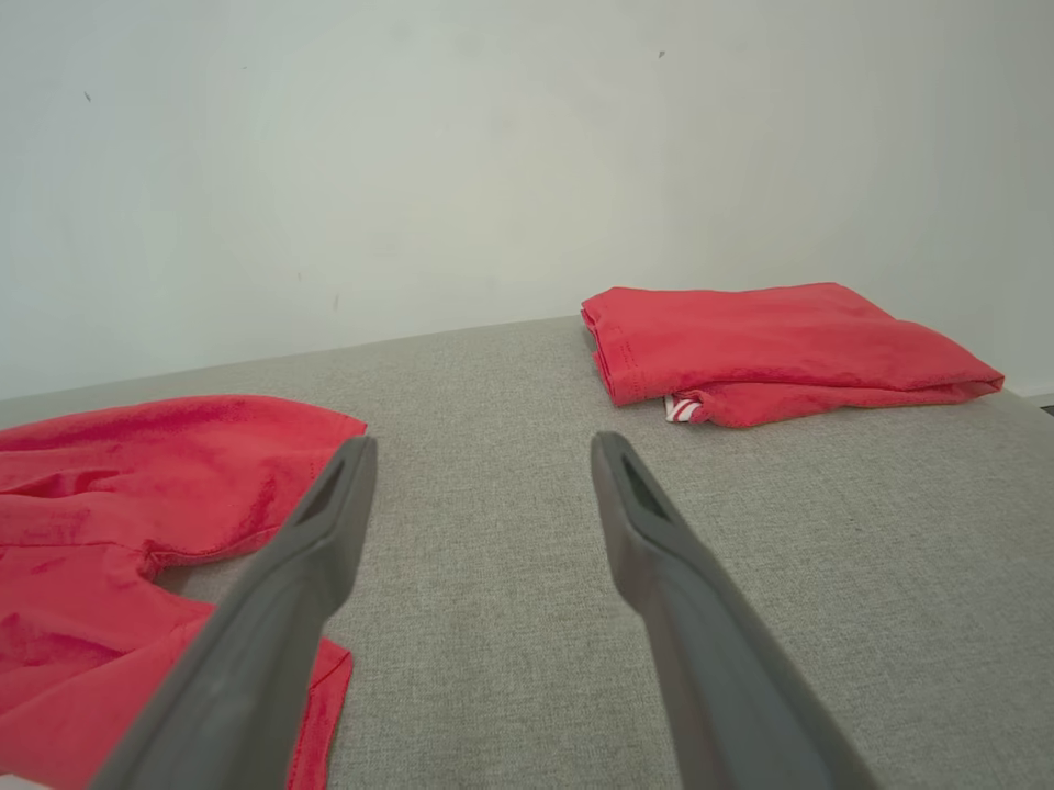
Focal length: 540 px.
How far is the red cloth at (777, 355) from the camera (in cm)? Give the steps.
True size ≈ 22.3 cm
Opposite edges: (595, 359), (965, 351)
Size in pixels = √((965 - 595)² + (359 - 351)²) = 370 px
Distance = focal length · true size / size in pixels = 540 · 22.3 / 370 = 32.5 cm
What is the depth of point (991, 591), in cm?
20.4
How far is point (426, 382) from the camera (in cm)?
38.8
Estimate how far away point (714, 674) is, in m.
0.065
